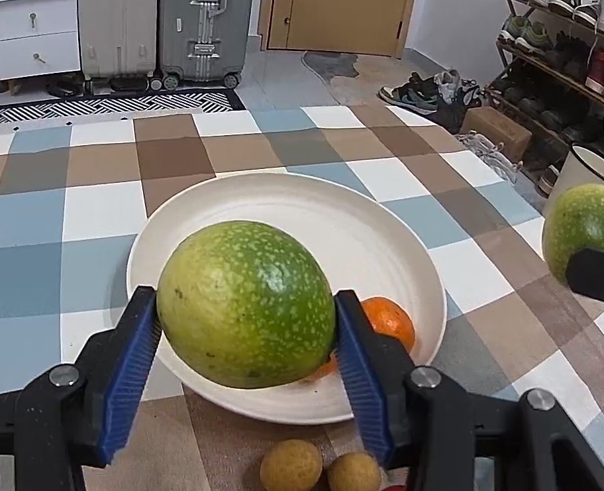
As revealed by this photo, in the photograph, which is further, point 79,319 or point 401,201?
point 401,201

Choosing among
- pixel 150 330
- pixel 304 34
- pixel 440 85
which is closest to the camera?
pixel 150 330

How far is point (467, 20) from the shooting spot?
2.233 meters

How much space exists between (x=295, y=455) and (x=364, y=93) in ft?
7.021

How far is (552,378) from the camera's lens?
0.924 ft

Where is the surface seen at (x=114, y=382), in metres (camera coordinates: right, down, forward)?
(-0.037, 0.029, 0.074)

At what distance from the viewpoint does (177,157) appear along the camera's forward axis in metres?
0.406

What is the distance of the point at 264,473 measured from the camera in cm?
18.8

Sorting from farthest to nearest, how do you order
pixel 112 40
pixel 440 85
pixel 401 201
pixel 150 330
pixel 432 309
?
pixel 440 85, pixel 112 40, pixel 401 201, pixel 432 309, pixel 150 330

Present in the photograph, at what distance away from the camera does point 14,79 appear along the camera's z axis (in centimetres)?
137.7

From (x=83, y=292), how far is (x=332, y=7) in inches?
106.64

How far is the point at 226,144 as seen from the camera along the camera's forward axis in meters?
0.440

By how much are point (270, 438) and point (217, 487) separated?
44 mm

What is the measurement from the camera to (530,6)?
148.9 cm

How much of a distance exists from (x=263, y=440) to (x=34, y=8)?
1.743 metres

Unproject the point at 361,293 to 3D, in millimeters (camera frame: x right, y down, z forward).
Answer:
(49, 39, 327)

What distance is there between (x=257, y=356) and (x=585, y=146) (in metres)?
1.733

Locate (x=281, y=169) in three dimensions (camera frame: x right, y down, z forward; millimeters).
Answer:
(-21, -80, 425)

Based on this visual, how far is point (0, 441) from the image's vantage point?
5.8 cm

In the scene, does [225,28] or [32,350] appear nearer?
[32,350]

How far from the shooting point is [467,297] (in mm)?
335

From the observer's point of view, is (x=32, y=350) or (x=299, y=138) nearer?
(x=32, y=350)

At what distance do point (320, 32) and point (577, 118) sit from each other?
178.1 centimetres
